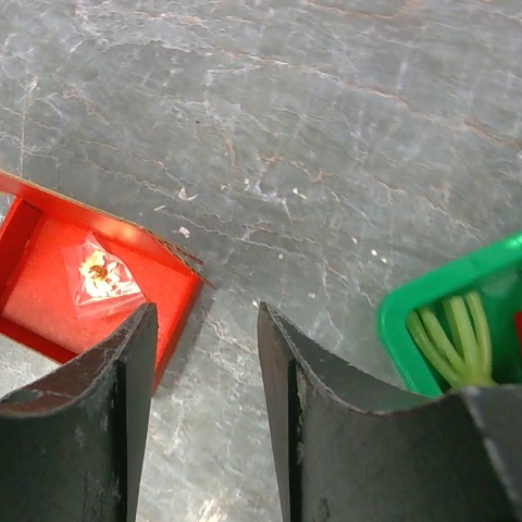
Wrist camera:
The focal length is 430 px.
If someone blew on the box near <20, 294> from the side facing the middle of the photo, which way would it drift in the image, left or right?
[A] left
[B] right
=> A
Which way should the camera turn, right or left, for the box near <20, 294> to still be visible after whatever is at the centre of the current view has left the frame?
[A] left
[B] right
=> A
